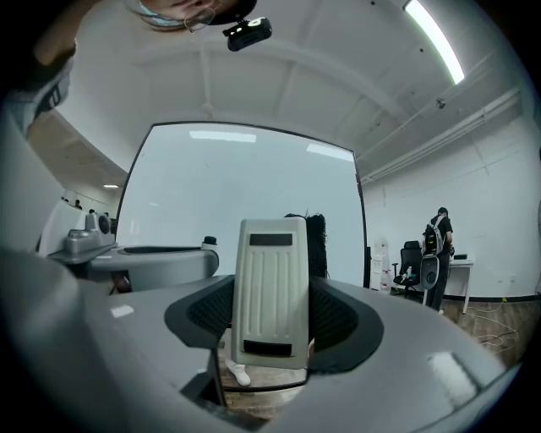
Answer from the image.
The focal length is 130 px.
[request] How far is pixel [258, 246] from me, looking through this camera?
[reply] That's 90 millimeters.
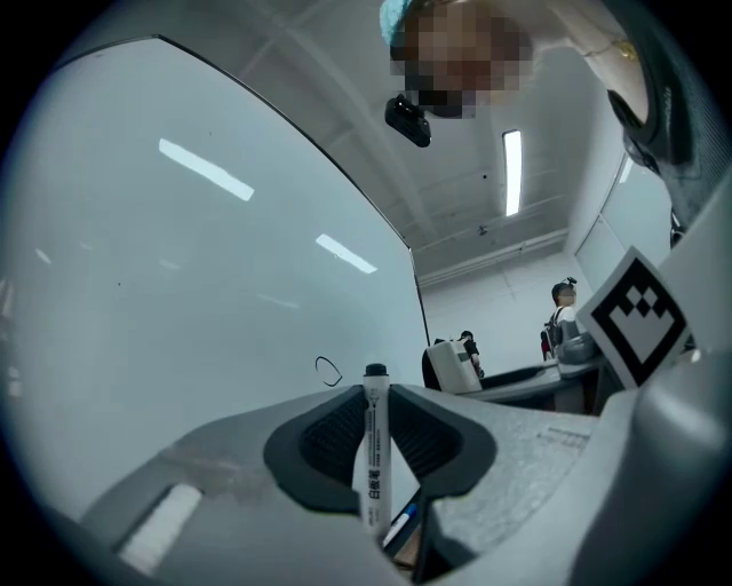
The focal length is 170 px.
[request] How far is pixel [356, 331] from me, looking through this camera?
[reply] That's 347 millimeters.
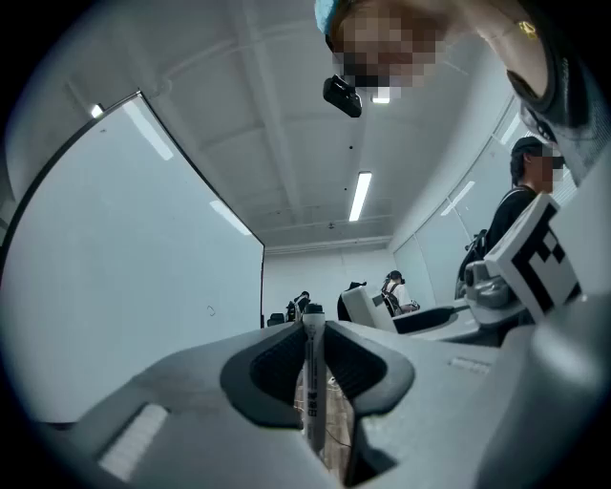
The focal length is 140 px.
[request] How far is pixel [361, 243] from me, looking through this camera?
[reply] That's 4198 millimeters.
